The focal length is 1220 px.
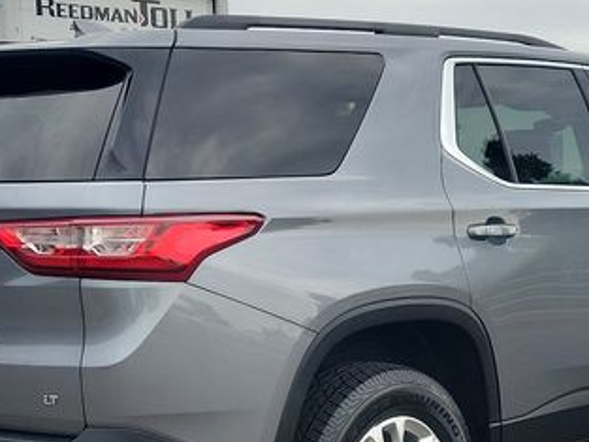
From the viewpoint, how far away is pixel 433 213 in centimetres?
368

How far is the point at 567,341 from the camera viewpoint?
4.08 m

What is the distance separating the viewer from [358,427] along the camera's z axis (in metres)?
3.39

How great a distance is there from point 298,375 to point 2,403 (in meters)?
0.76

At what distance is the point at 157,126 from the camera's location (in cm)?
322

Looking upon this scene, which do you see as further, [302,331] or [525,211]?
[525,211]

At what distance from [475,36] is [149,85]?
5.04 feet

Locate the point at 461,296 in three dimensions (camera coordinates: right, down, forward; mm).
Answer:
(509, 229, 3689)

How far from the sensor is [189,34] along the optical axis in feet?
11.2

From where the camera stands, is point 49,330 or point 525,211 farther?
point 525,211

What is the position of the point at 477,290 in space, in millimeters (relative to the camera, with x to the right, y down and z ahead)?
(564, 215, 3745)

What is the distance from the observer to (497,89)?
4.18 metres

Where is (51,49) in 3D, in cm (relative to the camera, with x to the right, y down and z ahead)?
(-66, -46, 336)

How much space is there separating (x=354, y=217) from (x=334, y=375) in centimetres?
45

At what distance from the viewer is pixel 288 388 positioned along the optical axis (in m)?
3.21

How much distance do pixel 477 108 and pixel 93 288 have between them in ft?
5.22

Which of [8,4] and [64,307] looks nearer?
[64,307]

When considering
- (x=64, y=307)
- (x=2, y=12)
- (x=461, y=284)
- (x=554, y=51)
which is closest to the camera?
(x=64, y=307)

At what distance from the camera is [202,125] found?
329 centimetres

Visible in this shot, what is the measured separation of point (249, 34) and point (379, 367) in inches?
40.8

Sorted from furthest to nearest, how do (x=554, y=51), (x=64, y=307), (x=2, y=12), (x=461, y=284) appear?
(x=2, y=12) → (x=554, y=51) → (x=461, y=284) → (x=64, y=307)

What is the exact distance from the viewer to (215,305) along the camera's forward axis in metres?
3.08

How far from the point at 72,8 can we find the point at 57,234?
7438 millimetres
